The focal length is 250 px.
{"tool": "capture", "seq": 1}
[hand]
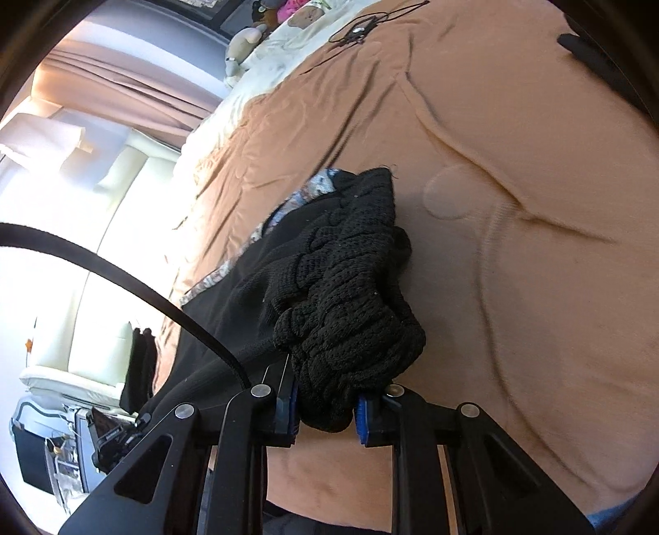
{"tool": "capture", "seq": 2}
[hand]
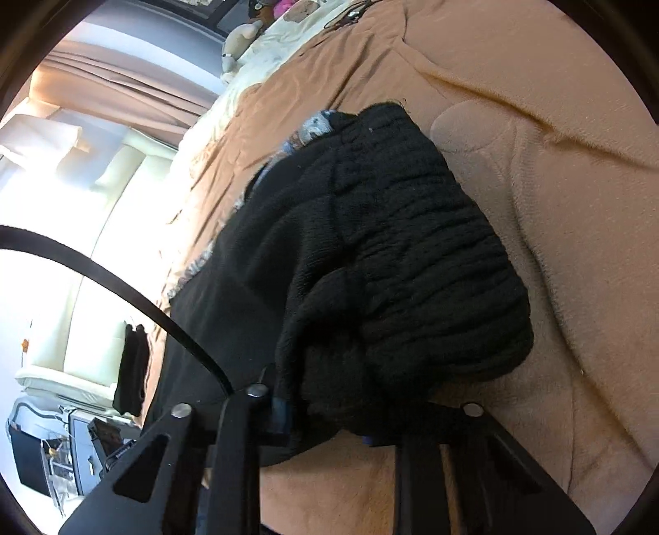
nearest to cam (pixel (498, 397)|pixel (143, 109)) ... pixel (498, 397)
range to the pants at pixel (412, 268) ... 3.3 inches
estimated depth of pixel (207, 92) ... 45.8 inches
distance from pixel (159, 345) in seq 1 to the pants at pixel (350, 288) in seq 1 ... 34.5 inches
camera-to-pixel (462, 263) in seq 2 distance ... 3.0 inches
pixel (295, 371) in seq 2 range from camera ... 3.4 inches
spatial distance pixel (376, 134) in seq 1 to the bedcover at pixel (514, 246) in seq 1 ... 7.7 inches
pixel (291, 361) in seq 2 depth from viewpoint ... 3.4 inches
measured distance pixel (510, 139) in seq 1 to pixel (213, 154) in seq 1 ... 41.5 inches
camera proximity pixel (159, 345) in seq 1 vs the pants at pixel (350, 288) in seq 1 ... the pants at pixel (350, 288) in seq 1
